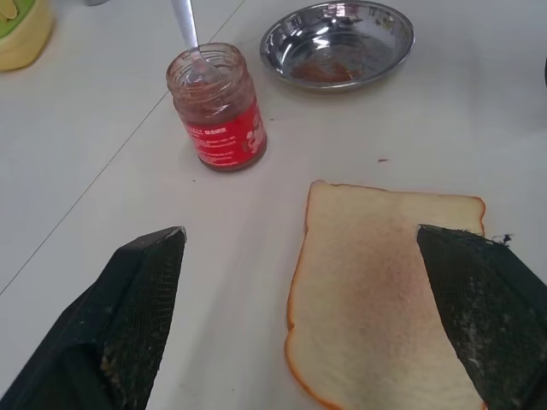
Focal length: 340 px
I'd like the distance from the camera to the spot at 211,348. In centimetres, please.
I'd estimate 18.8 cm.
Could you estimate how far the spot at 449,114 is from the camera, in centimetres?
Looks like 25.9 cm.
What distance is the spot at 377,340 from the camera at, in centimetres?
It's roughly 16.6 cm from the lens.
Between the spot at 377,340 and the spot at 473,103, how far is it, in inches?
I get 8.1 in.
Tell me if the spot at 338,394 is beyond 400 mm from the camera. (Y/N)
N
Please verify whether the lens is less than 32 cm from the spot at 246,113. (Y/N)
Y
